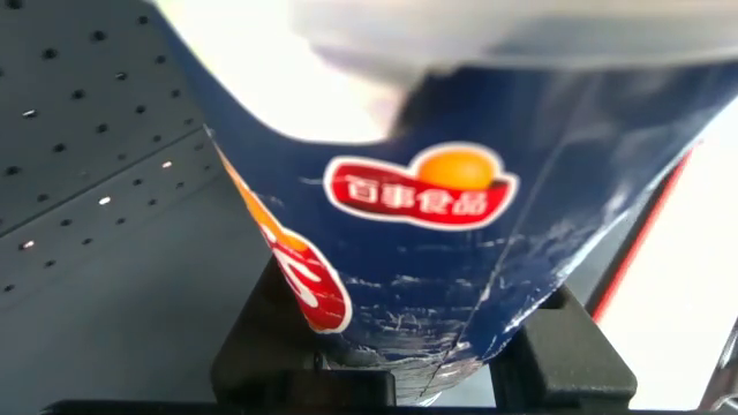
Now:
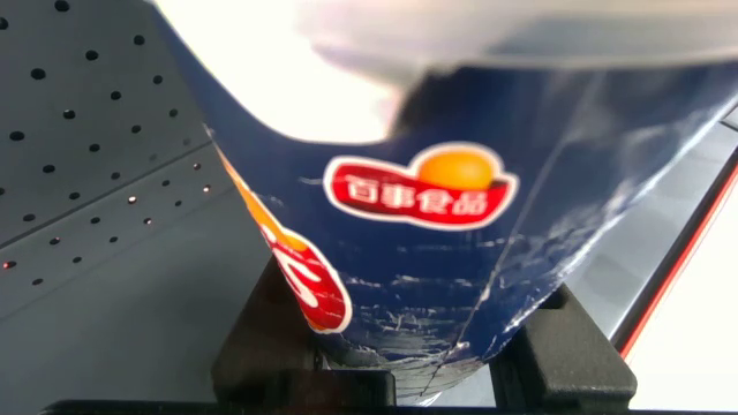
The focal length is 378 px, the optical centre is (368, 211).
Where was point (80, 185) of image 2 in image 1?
[48, 186]
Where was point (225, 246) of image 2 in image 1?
[203, 242]
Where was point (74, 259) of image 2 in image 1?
[47, 263]
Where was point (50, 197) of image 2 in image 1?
[15, 201]
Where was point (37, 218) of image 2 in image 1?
[6, 221]
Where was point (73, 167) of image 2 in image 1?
[37, 169]
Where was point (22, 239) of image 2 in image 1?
out of view
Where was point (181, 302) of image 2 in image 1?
[160, 300]
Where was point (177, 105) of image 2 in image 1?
[144, 102]
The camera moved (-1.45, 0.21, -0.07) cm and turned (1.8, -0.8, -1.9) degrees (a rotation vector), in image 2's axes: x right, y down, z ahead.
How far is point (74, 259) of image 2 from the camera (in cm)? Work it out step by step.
Match in image 1: (47, 263)
Lens distortion: small
Without the rotation = (47, 263) rotated by (-1.8, 0.8, 1.9) degrees = (53, 264)
Disparity in x = 53 - 74 = -21 px
Pixels from centre = 53 - 368 = -315 px
Depth = (focal length * move right - pixels from centre * move ahead) / disparity = (378 * (-1.45) - (-315) * (-0.07)) / (-21) = (-548.1 - 22.05) / (-21) = -570.15 / (-21) = 27.1 cm
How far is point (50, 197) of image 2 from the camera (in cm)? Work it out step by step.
Match in image 1: (15, 201)
Lens distortion: small
Without the rotation = (15, 201) rotated by (-1.8, 0.8, 1.9) degrees = (25, 201)
Disparity in x = 25 - 50 = -25 px
Pixels from centre = 25 - 368 = -343 px
Depth = (focal length * move right - pixels from centre * move ahead) / disparity = (378 * (-1.45) - (-343) * (-0.07)) / (-25) = (-548.1 - 24.01) / (-25) = -572.11 / (-25) = 22.9 cm
